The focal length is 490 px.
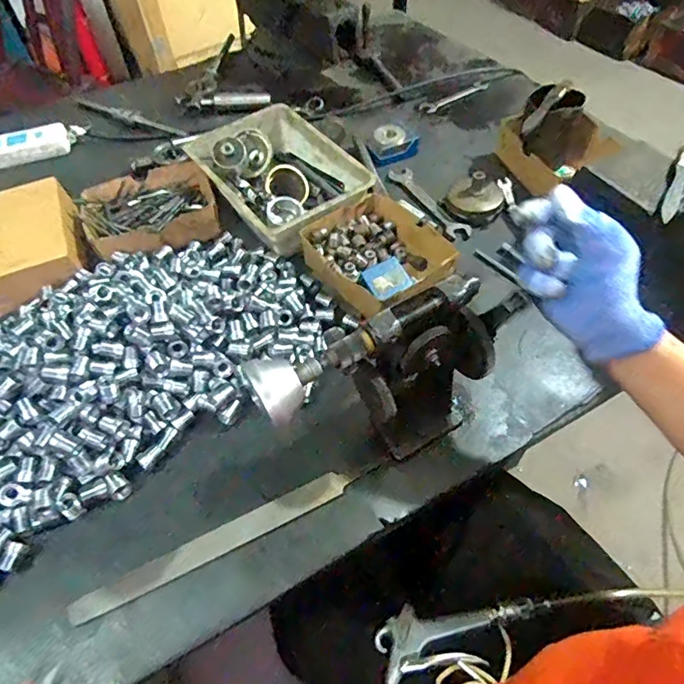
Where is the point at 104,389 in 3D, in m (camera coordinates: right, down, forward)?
(-0.238, 0.047, 0.490)

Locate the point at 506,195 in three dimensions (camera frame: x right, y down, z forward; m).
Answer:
(0.236, -0.211, 0.704)

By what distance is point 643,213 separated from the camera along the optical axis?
532mm

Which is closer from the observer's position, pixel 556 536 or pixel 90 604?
pixel 90 604

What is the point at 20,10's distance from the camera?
4.987 ft

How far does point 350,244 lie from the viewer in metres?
0.638

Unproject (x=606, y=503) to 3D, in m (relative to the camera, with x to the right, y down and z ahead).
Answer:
(0.575, 0.351, 1.064)

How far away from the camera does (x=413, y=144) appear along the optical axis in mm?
764

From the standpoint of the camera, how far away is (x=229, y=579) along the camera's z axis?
1.438 ft

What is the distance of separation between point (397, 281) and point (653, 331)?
286 mm

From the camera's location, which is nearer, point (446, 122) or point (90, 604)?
point (90, 604)

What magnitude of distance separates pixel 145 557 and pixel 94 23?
2.333 m

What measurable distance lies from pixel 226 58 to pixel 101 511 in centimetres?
91.3

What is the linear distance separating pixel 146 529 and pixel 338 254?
37.9 centimetres

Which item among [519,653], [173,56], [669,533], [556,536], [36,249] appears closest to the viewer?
[519,653]

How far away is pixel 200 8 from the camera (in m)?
1.853

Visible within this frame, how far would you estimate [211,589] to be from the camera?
43.4 centimetres

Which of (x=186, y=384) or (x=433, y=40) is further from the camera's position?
(x=433, y=40)

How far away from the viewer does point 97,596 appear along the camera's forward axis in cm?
42.1

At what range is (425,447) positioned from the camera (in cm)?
49.5

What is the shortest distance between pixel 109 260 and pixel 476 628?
1.989ft

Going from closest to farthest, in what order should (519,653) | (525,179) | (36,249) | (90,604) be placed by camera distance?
(90,604) < (519,653) < (36,249) < (525,179)

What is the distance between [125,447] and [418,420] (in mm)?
295
